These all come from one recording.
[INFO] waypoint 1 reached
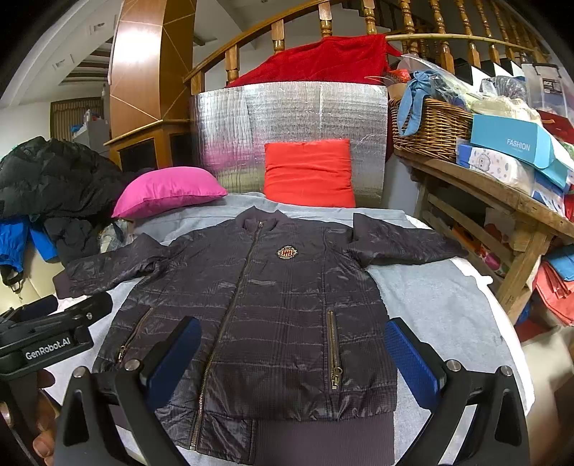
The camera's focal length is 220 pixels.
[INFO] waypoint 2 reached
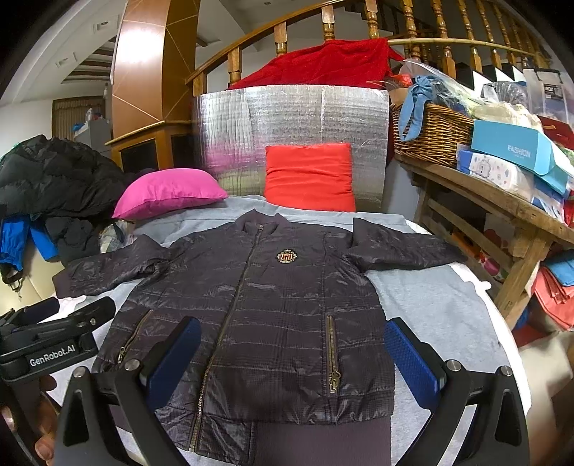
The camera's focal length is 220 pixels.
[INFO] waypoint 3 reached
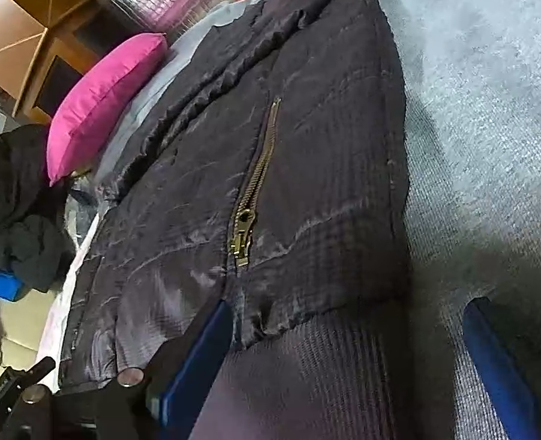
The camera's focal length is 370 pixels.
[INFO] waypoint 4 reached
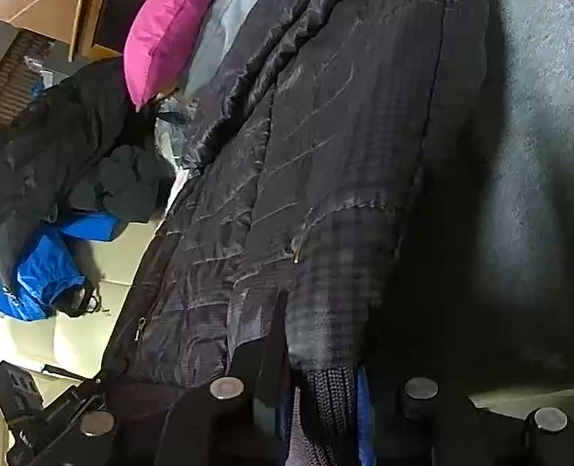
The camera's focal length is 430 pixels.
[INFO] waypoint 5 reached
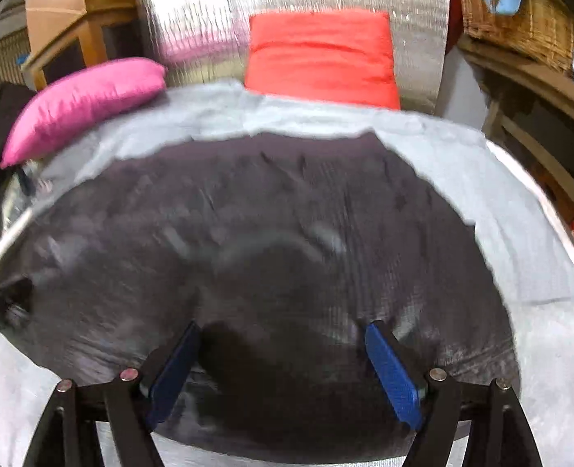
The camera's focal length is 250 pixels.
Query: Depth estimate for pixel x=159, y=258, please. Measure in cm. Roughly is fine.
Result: 16 cm.
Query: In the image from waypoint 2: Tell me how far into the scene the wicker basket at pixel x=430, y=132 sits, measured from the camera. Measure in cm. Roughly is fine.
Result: 57 cm.
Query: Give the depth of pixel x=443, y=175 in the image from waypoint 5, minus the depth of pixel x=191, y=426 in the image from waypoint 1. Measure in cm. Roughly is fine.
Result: 11 cm.
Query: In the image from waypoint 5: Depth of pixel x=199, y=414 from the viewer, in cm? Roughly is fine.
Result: 9 cm.
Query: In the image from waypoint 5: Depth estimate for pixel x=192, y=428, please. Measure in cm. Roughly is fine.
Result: 9 cm.
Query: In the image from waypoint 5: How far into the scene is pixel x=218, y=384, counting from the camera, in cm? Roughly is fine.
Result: 10 cm.
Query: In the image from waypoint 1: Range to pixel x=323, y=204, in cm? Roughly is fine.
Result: 89 cm.
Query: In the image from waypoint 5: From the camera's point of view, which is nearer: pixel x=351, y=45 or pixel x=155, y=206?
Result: Pixel x=155, y=206.
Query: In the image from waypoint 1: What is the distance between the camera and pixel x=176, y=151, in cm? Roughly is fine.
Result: 94 cm.
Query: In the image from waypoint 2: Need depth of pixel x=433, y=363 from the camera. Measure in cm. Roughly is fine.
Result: 7 cm.
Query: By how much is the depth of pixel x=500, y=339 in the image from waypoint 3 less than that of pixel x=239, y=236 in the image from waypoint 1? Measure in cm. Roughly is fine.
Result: 53 cm.
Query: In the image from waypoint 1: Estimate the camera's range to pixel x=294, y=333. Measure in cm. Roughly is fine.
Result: 32 cm.
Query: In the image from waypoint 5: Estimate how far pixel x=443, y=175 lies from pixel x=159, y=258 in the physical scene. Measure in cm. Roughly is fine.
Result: 35 cm.
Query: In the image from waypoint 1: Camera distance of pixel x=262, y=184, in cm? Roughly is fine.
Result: 114 cm.
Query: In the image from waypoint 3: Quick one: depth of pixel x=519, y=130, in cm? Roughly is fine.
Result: 12 cm.
